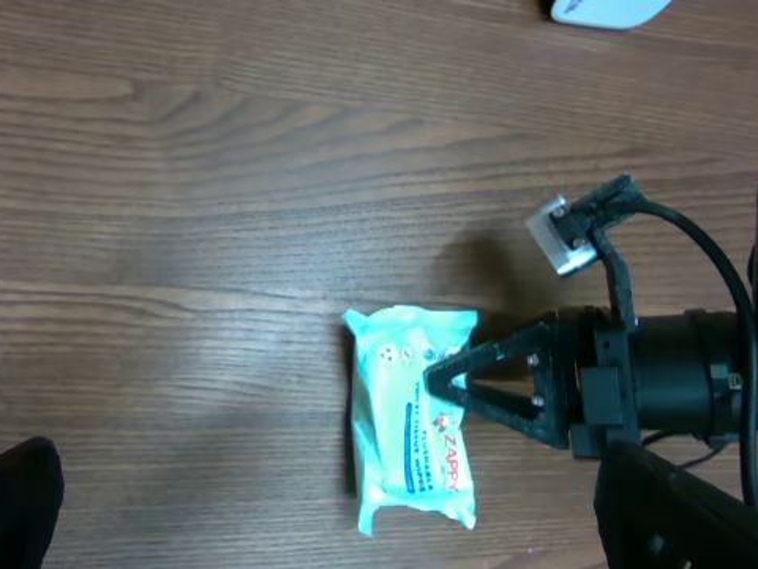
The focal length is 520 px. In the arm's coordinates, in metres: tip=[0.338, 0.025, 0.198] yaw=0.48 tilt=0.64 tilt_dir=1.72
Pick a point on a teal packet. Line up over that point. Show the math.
Teal packet: pixel (411, 463)
Spot straight below the gripper: (233, 396)
Gap right in the picture ≈ 0.096 m
Gap up in the picture ≈ -0.036 m
Picture right, in the arm's axes = (cos(yaw), sin(yaw)) = (cos(0.48), sin(0.48)) = (0.887, 0.462)
Picture up, in the arm's axes = (-sin(yaw), cos(yaw)) = (-0.462, 0.887)
Move = gap right × picture right + gap up × picture up = 0.096 × (0.887, 0.462) + (-0.036) × (-0.462, 0.887) = (0.102, 0.012) m
New position = tip + move = (0.338, 0.025) + (0.102, 0.012) = (0.440, 0.037) m
Length of the move = √(0.102² + 0.012²) = 0.103 m
Already lined up (within 0.02 m)? 0.103 ≥ 0.02, so no
